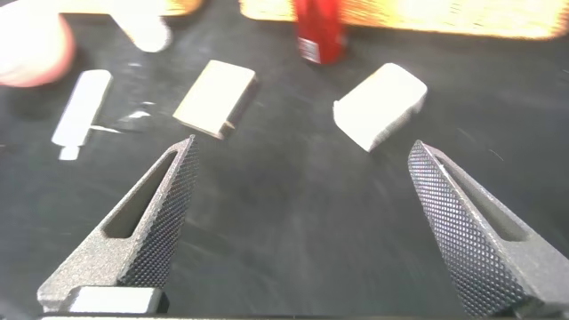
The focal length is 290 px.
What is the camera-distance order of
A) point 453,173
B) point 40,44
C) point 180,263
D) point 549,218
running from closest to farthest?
point 453,173 < point 549,218 < point 180,263 < point 40,44

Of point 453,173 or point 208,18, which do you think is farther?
point 208,18

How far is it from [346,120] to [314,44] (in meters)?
0.108

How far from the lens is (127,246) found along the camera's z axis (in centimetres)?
7.9

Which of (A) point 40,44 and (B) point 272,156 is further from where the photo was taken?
(A) point 40,44

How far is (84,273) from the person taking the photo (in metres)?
0.072

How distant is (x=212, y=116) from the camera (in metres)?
0.355

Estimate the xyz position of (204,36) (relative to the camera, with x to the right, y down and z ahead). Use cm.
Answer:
(-12.1, -19.5, 44.3)

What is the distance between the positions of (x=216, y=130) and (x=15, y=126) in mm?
361

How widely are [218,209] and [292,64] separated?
209 mm

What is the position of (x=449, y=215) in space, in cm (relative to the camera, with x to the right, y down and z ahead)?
(5.7, 1.8, 9.9)

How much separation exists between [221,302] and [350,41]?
34.2 centimetres

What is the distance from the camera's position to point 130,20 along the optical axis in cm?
39.9

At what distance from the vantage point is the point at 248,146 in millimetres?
345

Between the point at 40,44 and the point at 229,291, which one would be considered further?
the point at 40,44

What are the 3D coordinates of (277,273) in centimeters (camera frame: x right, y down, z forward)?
(-0.5, 10.7, 28.0)

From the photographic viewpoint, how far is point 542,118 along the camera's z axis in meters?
0.282

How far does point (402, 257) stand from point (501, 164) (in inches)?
5.17

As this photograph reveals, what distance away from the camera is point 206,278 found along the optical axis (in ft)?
0.963

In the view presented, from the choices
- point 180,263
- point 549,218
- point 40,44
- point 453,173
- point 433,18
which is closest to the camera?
point 453,173

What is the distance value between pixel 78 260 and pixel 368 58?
36.0cm

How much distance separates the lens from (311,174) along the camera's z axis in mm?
313

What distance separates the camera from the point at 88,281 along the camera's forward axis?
0.229 ft
